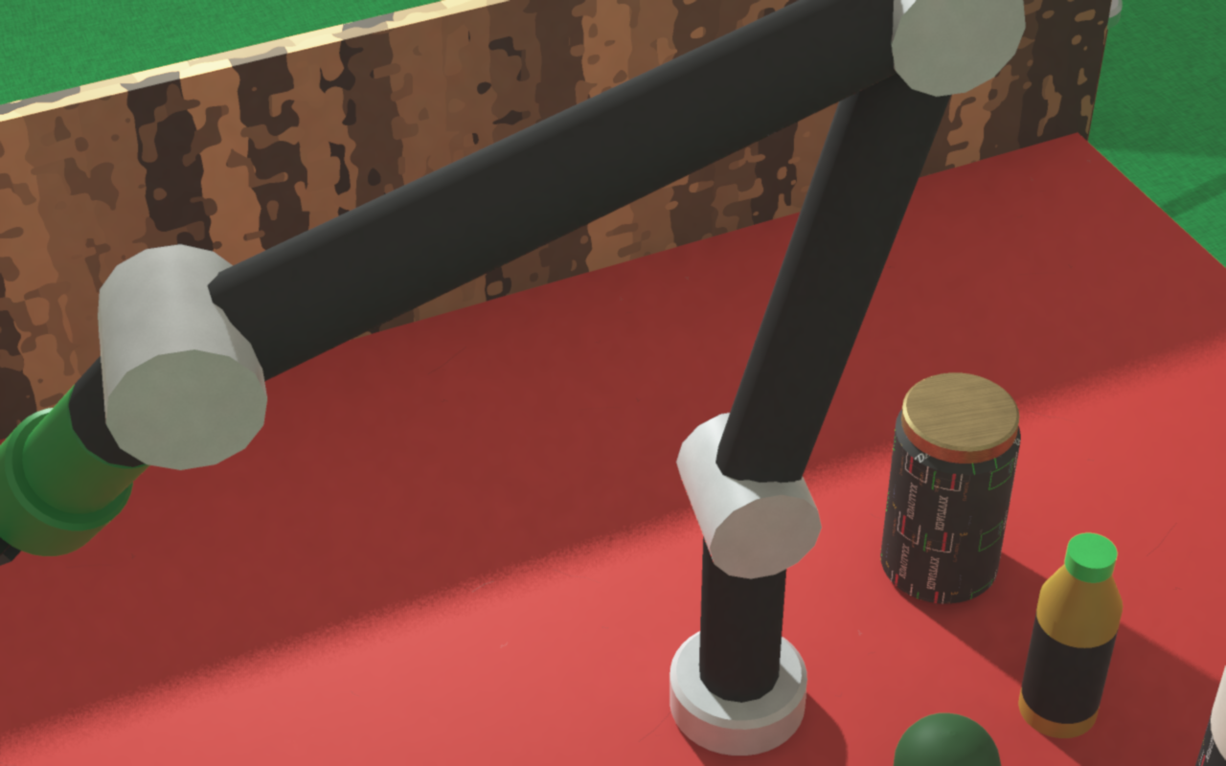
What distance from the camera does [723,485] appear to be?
1159mm

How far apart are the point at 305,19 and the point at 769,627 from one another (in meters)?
2.58

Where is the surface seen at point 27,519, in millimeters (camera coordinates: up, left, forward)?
(-67, 287, 973)

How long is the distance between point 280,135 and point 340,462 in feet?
0.82

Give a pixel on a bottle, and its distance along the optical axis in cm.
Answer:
[1073,641], 123.9 cm

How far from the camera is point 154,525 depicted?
145.4 centimetres

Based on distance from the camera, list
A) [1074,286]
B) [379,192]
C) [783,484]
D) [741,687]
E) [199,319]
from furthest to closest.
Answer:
[1074,286], [379,192], [741,687], [783,484], [199,319]

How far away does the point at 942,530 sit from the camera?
1335mm

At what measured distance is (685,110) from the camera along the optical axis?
3.029 feet

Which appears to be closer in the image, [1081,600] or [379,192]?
[1081,600]

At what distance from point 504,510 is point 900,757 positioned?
1.219ft

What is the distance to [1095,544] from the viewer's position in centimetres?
122.4

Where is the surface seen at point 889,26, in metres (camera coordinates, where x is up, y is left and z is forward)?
(0.171, -0.132, 0.953)

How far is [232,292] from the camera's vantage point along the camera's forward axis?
86.9 centimetres

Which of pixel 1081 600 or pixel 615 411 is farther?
pixel 615 411

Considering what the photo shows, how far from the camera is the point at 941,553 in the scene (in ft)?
4.43

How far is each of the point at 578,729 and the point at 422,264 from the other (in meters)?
0.51

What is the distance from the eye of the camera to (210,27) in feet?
11.78
